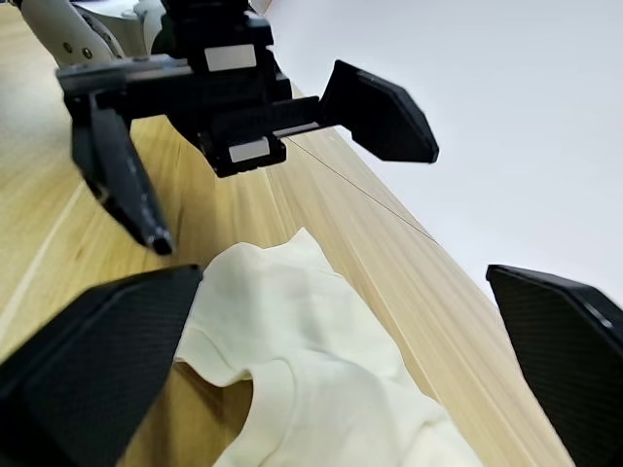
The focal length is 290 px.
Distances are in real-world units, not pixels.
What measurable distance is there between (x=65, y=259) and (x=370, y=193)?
59.1 centimetres

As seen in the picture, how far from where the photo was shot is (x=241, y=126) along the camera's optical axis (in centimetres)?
14.7

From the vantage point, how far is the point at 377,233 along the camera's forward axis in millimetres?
510

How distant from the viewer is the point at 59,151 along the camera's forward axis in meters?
0.219

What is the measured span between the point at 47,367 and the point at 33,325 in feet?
0.385

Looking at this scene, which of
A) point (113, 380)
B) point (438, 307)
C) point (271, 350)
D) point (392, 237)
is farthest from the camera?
point (392, 237)

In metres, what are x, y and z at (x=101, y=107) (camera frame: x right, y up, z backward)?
(-0.080, 0.053, -0.110)

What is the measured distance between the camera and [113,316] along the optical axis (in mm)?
63

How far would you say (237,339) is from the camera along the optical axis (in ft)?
0.608

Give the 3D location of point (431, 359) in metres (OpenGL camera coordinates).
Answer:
(0.119, -0.114, -0.309)

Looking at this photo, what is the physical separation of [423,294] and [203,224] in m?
0.320

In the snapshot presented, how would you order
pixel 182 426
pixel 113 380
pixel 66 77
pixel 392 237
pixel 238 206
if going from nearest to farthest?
pixel 113 380 < pixel 66 77 < pixel 182 426 < pixel 238 206 < pixel 392 237

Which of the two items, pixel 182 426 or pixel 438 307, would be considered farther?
pixel 438 307

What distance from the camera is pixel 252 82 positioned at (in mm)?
141

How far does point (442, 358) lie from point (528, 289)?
277 mm

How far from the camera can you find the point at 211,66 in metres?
0.130

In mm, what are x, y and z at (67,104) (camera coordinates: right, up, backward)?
(-87, 51, -103)

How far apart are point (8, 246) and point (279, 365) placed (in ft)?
0.498

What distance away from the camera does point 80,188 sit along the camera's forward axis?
205mm

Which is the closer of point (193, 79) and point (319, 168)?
point (193, 79)

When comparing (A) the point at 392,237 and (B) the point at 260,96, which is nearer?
(B) the point at 260,96

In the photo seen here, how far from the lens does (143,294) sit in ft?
0.234
